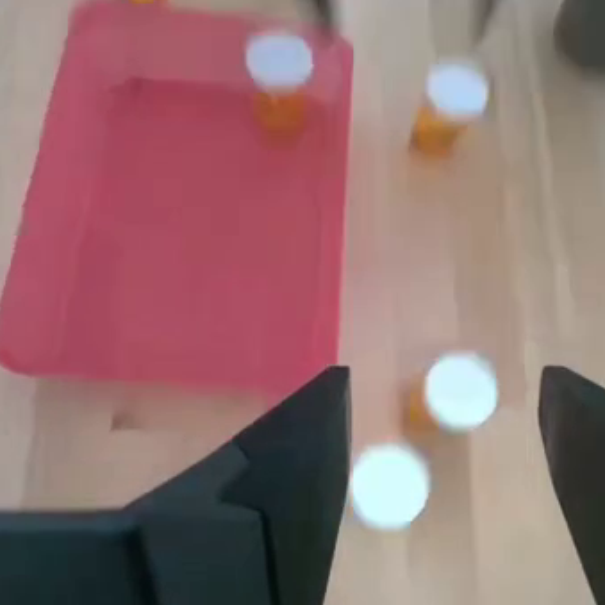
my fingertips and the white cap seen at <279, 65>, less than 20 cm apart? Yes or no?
No
